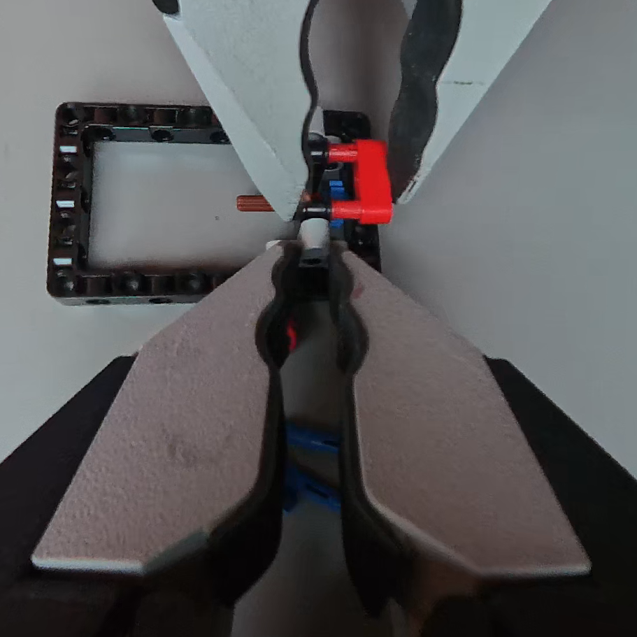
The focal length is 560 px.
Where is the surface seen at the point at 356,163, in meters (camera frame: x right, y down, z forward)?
(0.010, -0.041, 0.148)

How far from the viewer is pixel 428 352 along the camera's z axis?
9.7cm

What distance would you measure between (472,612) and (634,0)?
0.240 metres

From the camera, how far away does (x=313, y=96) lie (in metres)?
0.106

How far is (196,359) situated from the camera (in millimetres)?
95

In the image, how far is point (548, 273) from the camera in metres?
0.177

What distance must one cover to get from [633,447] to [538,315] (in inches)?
1.84

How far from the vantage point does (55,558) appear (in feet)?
0.215

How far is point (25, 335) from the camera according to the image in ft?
0.478

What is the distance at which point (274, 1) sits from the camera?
9.0cm

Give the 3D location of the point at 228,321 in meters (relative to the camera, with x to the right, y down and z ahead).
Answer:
(-0.017, 0.001, 0.104)

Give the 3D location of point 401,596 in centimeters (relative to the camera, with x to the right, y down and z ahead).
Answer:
(1.1, 3.6, 7.4)

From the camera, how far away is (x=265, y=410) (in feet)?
0.282

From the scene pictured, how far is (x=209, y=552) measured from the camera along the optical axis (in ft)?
0.221
